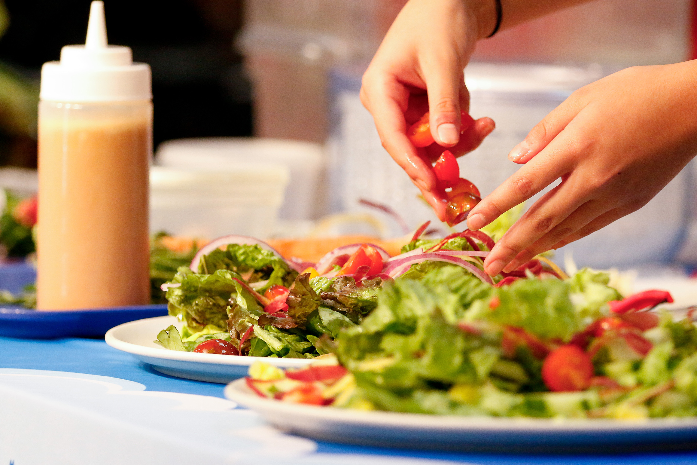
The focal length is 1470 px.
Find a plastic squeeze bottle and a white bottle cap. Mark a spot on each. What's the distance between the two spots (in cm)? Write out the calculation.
Plastic squeeze bottle: pixel (93, 175), depth ≈ 95.2 cm
White bottle cap: pixel (95, 69), depth ≈ 94.4 cm
Offset across the image ≈ 6.8 cm
Depth offset = 95.2 - 94.4 = 0.8 cm
Straight-line distance = √(offset across the image² + depth offset²) = √(6.8² + 0.8²) = 6.8 cm
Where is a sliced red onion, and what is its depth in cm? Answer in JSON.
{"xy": [440, 258], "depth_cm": 84.6}
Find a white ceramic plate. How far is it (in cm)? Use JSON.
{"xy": [514, 429], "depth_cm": 67.3}
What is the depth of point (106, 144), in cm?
95.4
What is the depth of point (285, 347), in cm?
81.9
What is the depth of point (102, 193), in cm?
95.5
